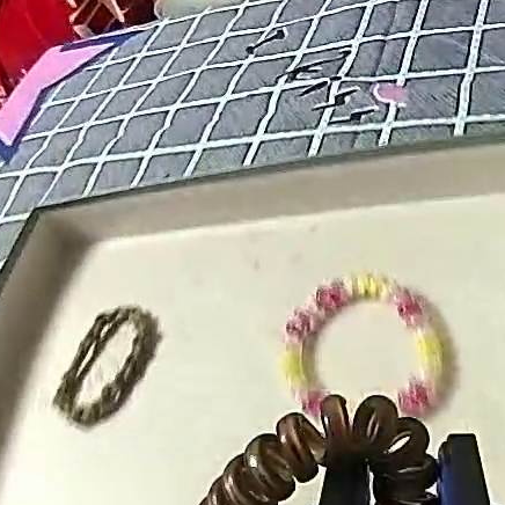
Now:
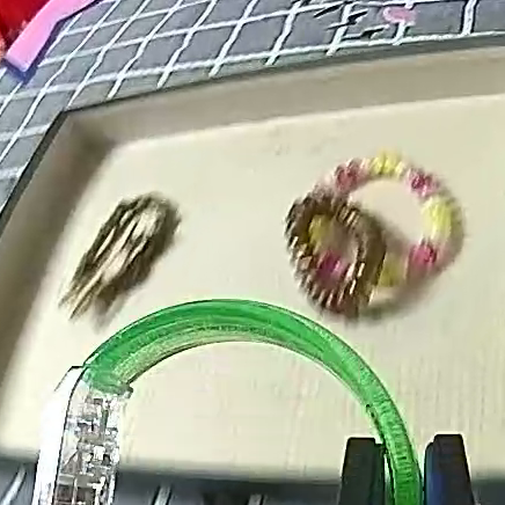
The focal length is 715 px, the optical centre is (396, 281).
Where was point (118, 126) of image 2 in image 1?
[95, 225]
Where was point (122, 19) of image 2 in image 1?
[105, 90]
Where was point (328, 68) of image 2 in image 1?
[309, 169]
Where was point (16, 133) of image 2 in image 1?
out of view
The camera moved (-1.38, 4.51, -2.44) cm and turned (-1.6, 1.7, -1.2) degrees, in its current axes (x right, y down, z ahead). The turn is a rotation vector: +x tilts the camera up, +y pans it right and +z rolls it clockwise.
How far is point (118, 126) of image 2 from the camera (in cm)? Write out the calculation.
Match in image 1: (95, 225)
Lens distortion: too large to triangulate
Depth ≈ 38.8 cm
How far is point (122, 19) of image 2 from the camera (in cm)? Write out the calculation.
Match in image 1: (105, 90)
Lens distortion: too large to triangulate
Depth ≈ 51.7 cm
